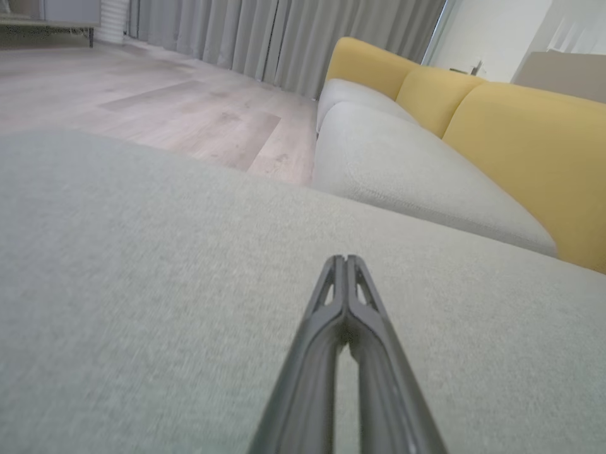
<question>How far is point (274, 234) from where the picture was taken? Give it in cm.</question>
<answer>27</answer>
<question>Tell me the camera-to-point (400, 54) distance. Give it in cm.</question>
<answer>318</answer>
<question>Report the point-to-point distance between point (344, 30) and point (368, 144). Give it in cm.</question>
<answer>294</answer>
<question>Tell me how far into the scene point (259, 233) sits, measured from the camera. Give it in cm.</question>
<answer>27</answer>
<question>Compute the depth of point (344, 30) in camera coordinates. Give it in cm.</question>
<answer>313</answer>
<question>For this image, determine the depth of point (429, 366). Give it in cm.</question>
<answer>19</answer>
